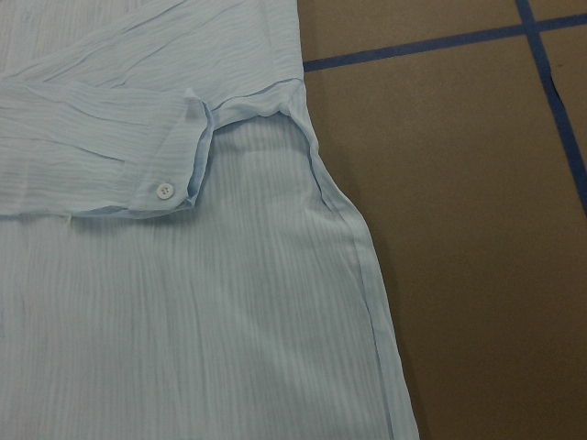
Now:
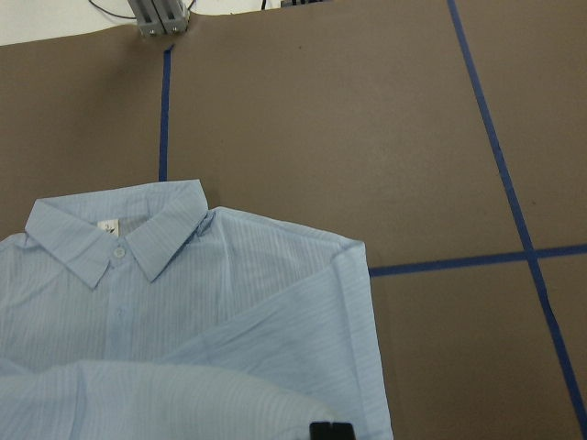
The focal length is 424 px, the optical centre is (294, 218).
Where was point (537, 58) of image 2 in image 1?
out of view
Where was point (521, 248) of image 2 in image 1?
[518, 22]
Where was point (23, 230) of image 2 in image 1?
out of view
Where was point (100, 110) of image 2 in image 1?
out of view
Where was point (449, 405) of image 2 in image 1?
[413, 209]
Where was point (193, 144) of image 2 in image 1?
out of view
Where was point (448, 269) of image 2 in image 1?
[418, 52]
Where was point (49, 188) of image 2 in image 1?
out of view
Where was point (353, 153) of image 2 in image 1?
out of view
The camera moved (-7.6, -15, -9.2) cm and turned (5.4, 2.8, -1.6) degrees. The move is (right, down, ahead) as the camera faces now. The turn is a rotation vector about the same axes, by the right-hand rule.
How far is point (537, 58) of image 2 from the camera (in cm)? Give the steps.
Match in image 1: out of view, so can't triangulate
Depth ≈ 54.2 cm
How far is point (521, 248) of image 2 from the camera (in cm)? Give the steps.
Match in image 1: (518, 22)
Lens distortion: small
Corrected for the turn = (518, 22) rotated by (-5.4, -2.8, 1.6) degrees = (489, 78)
Shift in y = 78 - 248 = -170 px
Pixels from centre = 78 - 218 = -140 px
Depth = (focal length · move down - pixels from centre · move ahead) / shift = (424 · (-15) - (-140) · (-9.2)) / (-170) = (-6360 - 1288) / (-170) = -7648 / (-170) = 45.0 cm
